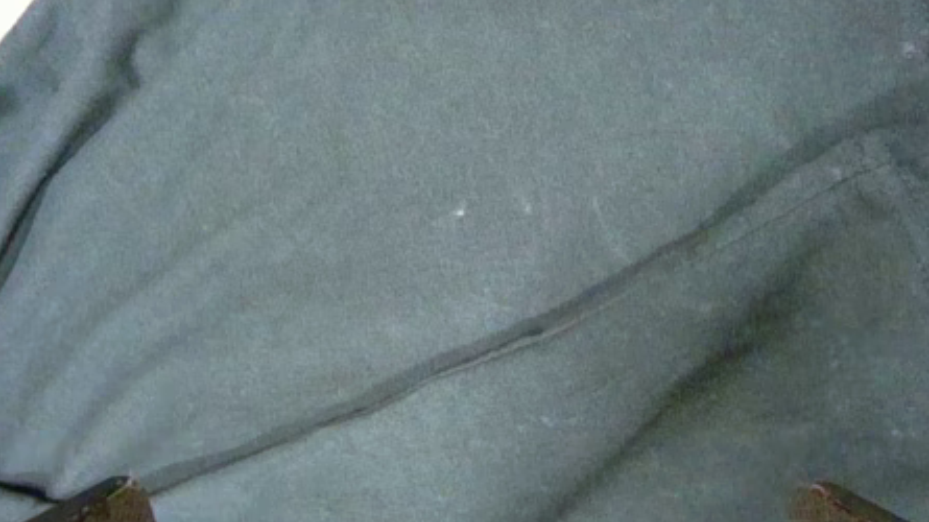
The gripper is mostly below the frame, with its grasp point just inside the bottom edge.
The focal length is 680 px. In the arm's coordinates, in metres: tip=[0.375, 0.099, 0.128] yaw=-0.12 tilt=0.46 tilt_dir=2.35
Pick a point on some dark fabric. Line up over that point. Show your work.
Dark fabric: pixel (481, 228)
Spot straight below the gripper: (620, 317)
Error right in the image ≈ -0.050 m
Error up in the image ≈ 0.027 m
Image right, in the arm's axes = (cos(yaw), sin(yaw)) = (cos(-0.12), sin(-0.12)) = (0.993, -0.120)
Image up, in the arm's axes = (-sin(yaw), cos(yaw)) = (0.120, 0.993)
Move = error right × image right + error up × image up = -0.050 × (0.993, -0.120) + 0.027 × (0.120, 0.993) = (-0.046, 0.033) m
Target = tip + move = (0.375, 0.099) + (-0.046, 0.033) = (0.329, 0.132) m
Distance to move = √((-0.046)² + 0.033²) = 0.057 m
Lined up before the move (within 0.02 m)? 0.057 ≥ 0.02, so no
